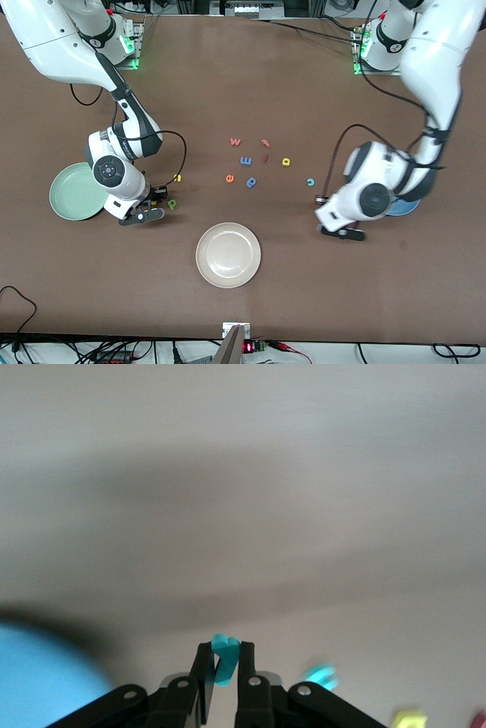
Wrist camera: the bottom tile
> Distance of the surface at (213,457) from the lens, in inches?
About 7.3 inches
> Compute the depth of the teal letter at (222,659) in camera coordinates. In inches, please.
About 6.0 inches
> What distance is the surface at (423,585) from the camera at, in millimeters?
About 224 millimeters
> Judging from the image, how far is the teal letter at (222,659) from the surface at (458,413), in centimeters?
About 20.4 centimeters
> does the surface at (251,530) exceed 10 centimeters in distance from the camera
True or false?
True
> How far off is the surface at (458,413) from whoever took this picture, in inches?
About 7.2 inches
